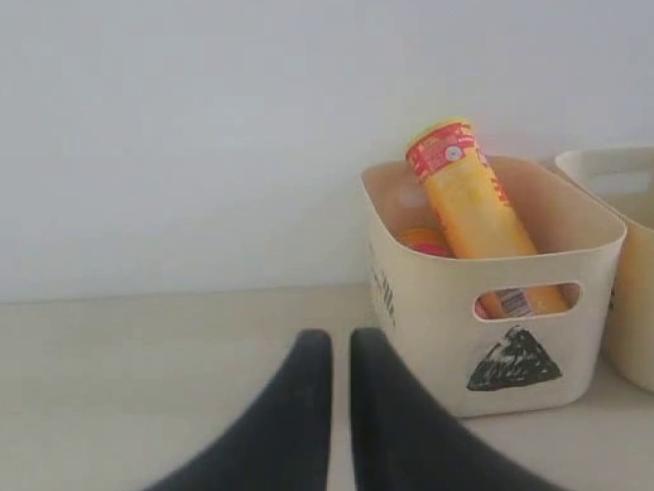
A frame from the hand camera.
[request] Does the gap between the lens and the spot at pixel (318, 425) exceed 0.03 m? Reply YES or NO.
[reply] YES
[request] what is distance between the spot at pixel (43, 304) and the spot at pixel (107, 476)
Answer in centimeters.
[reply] 30.1 cm
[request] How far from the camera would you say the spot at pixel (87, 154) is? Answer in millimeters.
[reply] 625 mm
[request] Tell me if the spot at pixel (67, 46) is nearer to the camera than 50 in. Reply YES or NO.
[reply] YES
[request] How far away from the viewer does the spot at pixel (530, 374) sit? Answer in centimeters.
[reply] 46.4 cm
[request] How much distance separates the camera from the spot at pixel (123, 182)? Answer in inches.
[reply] 25.2 in
